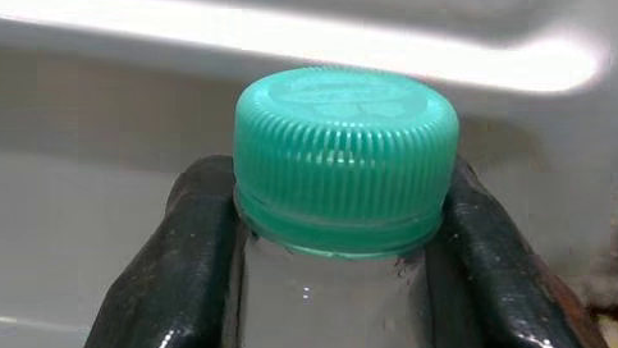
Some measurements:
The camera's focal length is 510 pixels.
**Question:** width of the green cap at (347, 151)? Use cm. Digits only.
**Answer:** 3.1

